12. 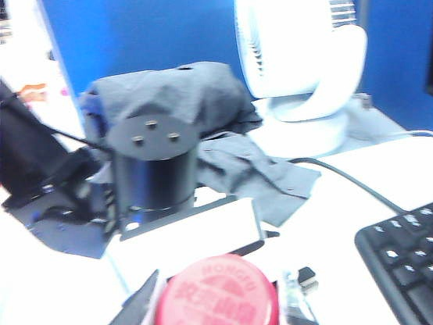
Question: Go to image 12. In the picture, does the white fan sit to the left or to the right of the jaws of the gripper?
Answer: right

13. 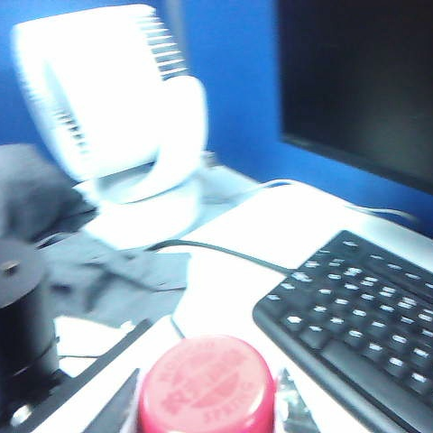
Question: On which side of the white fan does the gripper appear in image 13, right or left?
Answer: right

